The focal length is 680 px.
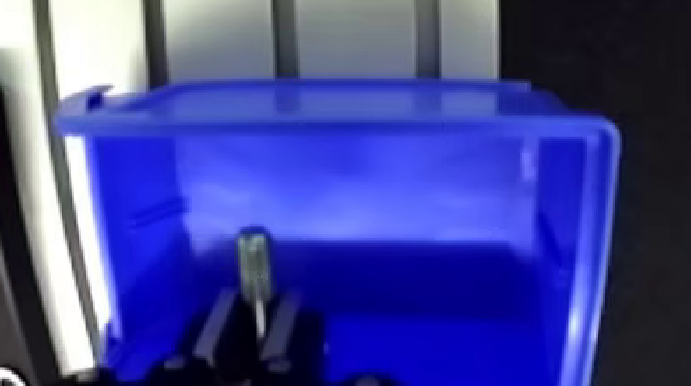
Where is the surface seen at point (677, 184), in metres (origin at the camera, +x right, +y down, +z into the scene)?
(0.613, -0.025, 1.146)

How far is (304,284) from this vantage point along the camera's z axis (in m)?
0.263

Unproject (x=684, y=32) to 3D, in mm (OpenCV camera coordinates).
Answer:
(590, -293, 1059)

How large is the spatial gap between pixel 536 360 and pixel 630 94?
1009mm

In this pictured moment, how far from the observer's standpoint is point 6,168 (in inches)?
10.33

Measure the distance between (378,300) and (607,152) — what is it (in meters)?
0.124

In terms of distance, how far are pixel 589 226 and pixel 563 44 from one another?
101.0cm

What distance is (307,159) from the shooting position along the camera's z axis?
0.811 feet

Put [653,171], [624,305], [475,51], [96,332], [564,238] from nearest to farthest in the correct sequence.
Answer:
[564,238] < [475,51] < [96,332] < [653,171] < [624,305]

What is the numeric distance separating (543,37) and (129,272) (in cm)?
99.3

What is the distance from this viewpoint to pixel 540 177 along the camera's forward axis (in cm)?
23.5

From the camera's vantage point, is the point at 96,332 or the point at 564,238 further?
the point at 96,332

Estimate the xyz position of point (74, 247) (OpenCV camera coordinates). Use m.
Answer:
(-0.119, 0.022, 0.279)

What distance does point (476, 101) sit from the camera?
18.7 cm

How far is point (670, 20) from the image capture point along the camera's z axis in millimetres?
1055

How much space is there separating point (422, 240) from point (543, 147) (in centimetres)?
5.7

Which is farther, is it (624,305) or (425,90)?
(624,305)

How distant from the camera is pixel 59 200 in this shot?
0.887ft

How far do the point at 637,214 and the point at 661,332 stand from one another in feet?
0.888

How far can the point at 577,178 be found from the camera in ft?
0.579

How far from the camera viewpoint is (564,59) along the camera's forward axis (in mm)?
1103

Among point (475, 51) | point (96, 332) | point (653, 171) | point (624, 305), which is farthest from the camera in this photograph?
point (624, 305)

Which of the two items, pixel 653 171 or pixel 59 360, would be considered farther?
pixel 653 171
